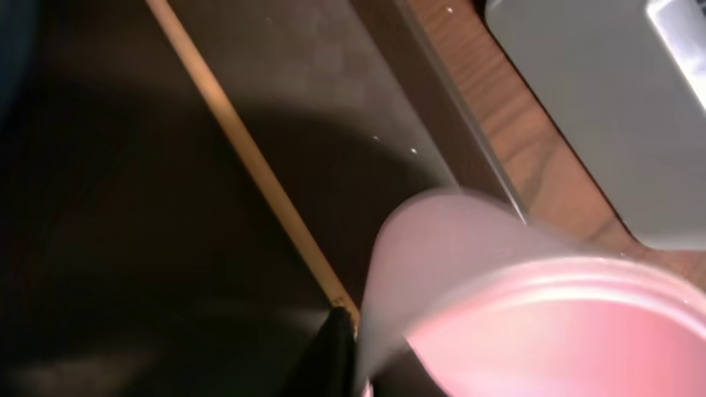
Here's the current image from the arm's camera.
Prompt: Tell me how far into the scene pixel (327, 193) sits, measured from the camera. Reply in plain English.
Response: The estimated depth of pixel (327, 193) from the camera is 14 cm.

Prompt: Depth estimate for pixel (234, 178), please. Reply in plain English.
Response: The range from the camera to pixel (234, 178) is 14 cm.

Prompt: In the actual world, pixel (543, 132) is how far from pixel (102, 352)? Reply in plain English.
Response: Between pixel (543, 132) and pixel (102, 352), the distance is 21 cm.

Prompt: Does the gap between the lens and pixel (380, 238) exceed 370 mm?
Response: no

